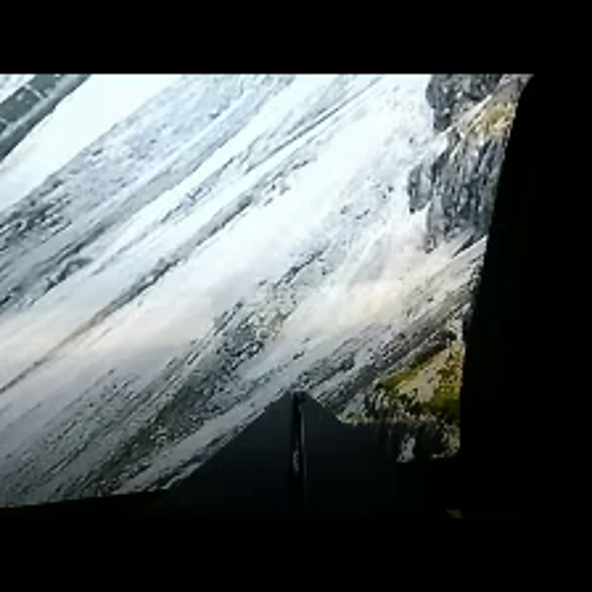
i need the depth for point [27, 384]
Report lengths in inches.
12.6 inches

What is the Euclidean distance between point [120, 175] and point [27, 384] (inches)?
4.6 inches

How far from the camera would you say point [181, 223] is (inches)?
11.6 inches

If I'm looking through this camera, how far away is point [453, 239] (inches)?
12.3 inches

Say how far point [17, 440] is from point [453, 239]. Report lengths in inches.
9.6 inches

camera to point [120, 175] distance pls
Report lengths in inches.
11.2 inches

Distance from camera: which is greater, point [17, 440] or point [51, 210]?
Point [17, 440]

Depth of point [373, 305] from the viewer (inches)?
12.7 inches

